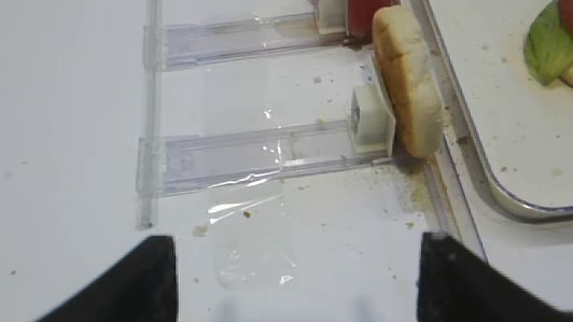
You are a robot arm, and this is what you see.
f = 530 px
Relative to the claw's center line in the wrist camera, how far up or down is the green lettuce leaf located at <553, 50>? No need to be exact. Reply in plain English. The TCP, moving up or down in the tool frame to center on the green lettuce leaf located at <553, 50>, needs to go 4 millimetres up.
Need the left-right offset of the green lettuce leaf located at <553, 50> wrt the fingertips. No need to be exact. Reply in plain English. For the fingers to line up with the green lettuce leaf located at <553, 50>, the hand should shift 167 millimetres right.
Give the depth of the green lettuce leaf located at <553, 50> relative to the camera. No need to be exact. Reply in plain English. From the look of it, the green lettuce leaf located at <553, 50> is 341 millimetres from the camera.
